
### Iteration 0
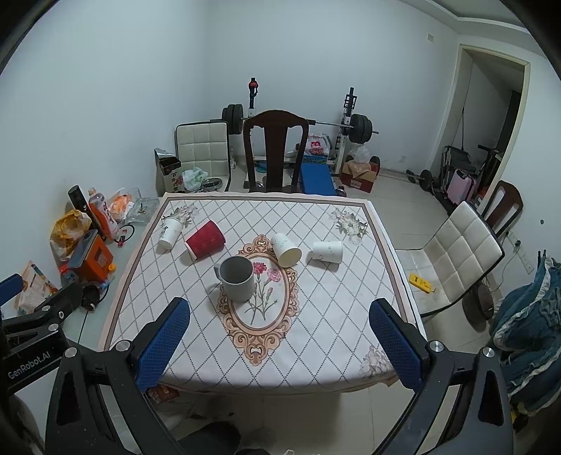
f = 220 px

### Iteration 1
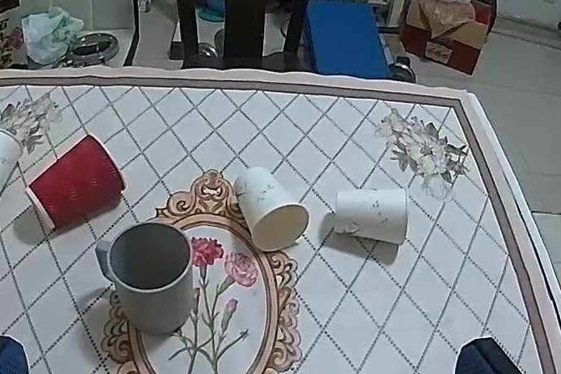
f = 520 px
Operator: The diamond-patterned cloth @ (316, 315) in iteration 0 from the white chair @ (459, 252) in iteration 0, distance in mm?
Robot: 912 millimetres
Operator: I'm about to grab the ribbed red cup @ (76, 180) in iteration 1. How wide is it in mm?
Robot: 105 millimetres
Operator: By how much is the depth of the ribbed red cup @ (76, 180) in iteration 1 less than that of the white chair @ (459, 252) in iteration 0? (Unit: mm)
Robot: 229 millimetres
